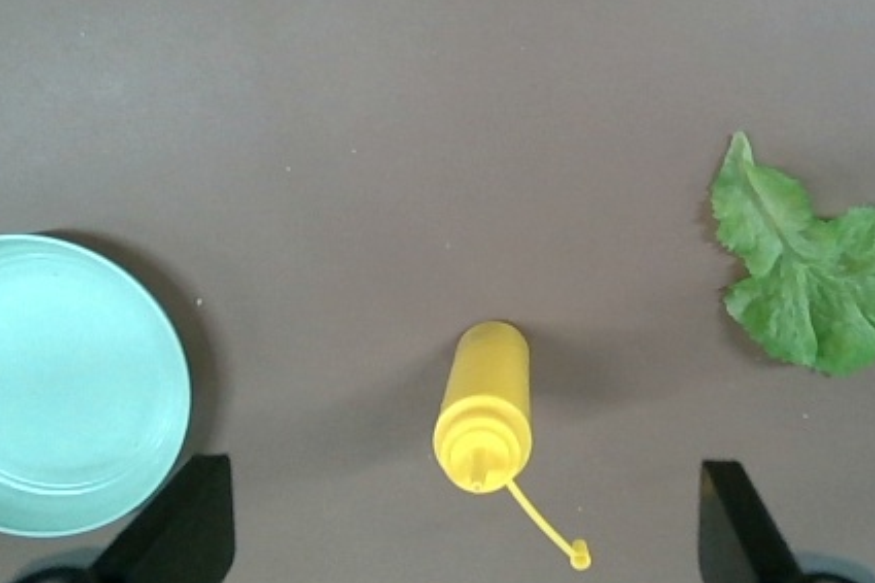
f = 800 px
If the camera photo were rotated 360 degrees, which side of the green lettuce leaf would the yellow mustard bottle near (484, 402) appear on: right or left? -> left
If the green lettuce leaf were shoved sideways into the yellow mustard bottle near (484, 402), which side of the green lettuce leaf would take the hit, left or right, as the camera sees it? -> left
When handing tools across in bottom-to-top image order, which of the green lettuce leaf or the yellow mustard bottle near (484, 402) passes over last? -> the green lettuce leaf
